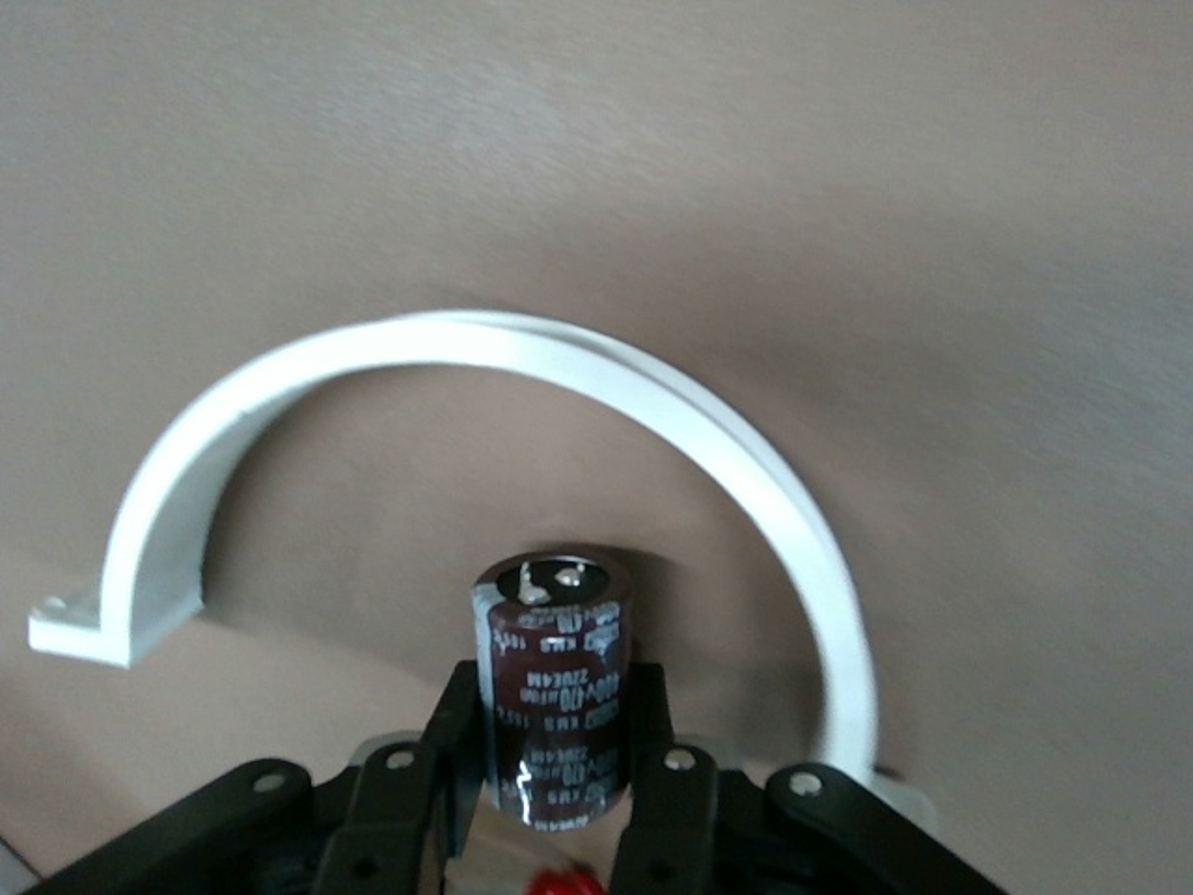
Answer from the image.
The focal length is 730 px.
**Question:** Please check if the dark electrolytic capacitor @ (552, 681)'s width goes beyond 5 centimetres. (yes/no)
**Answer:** No.

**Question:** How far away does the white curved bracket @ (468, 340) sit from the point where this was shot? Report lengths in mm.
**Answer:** 125 millimetres.

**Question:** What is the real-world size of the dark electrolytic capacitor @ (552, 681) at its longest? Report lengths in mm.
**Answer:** 53 millimetres.

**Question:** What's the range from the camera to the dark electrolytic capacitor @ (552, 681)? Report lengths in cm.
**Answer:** 12.9 centimetres.

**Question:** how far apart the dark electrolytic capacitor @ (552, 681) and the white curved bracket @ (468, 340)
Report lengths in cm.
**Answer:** 6.2 centimetres.

